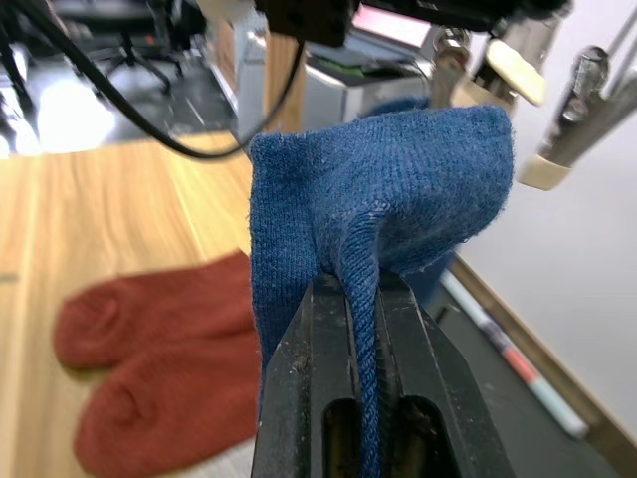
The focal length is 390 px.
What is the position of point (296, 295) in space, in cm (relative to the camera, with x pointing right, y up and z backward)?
(-0.6, -1.5, -10.2)

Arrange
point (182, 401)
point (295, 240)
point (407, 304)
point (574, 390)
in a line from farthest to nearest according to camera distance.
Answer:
point (574, 390) > point (182, 401) > point (295, 240) > point (407, 304)

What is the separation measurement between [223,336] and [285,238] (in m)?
0.208

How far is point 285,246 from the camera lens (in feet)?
0.339

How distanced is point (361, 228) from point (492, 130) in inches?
1.74

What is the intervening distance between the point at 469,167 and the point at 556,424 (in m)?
1.154

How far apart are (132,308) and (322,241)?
0.242 meters

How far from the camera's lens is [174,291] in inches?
12.17

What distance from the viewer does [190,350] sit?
10.60 inches

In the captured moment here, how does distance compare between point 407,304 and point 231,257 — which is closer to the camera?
point 407,304

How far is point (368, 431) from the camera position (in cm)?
6.4

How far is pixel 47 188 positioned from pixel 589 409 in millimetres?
1180

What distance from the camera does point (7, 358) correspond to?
262 mm

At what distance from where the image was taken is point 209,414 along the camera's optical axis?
243 mm

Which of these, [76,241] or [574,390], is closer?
[76,241]

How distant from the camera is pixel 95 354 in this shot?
0.868 feet

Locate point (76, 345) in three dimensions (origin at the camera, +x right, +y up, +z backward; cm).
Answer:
(-16.9, -7.6, -26.8)

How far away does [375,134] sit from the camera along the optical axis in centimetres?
9.9

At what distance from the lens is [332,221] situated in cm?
9.3

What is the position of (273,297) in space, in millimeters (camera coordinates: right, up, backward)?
(-12, -16, -104)

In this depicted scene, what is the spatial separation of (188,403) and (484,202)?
221 millimetres

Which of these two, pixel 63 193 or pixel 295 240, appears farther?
pixel 63 193

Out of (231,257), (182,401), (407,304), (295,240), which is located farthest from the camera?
(231,257)
